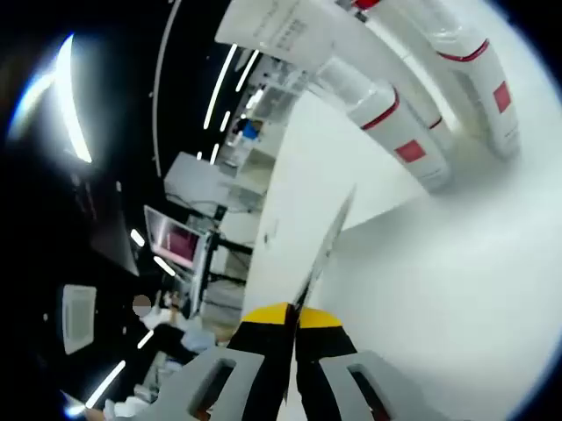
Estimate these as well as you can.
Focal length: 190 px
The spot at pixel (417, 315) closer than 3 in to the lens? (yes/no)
no

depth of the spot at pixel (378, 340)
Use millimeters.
Around 108 mm.

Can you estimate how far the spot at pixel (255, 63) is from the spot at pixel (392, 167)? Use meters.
I get 4.922 m.

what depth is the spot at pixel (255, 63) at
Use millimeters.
It's roughly 3250 mm from the lens.

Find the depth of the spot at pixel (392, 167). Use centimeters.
Somewhere near 16.0 cm.

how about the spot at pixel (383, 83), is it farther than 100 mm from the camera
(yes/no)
no

